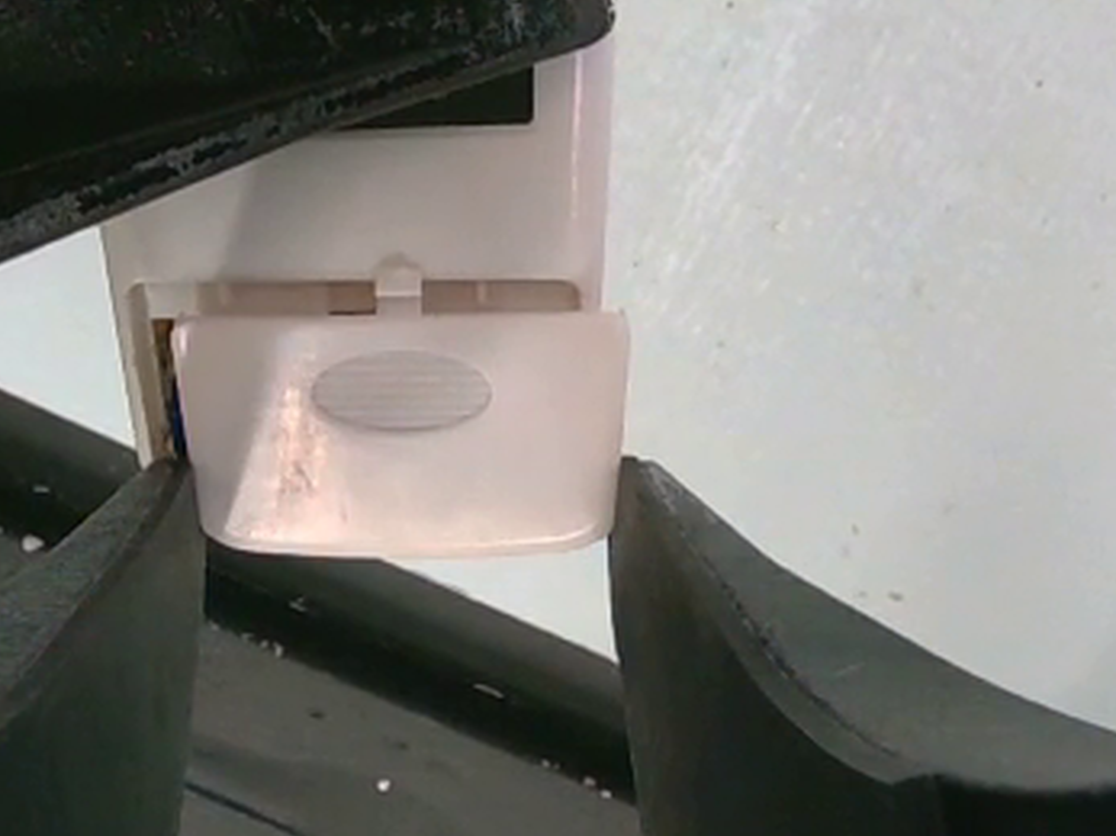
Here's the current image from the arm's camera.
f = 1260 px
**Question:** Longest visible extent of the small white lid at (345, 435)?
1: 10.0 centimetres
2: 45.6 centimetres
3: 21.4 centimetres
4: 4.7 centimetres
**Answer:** 4

